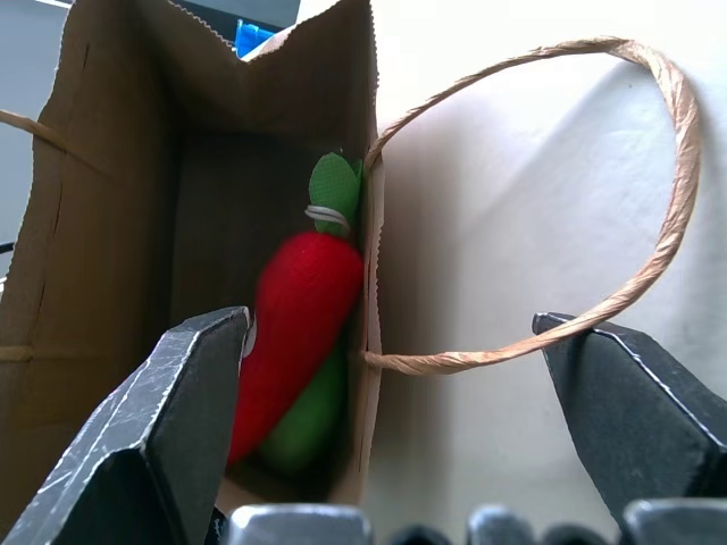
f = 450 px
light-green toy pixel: (304, 426)
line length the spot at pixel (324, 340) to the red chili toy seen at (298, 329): 1 centimeter
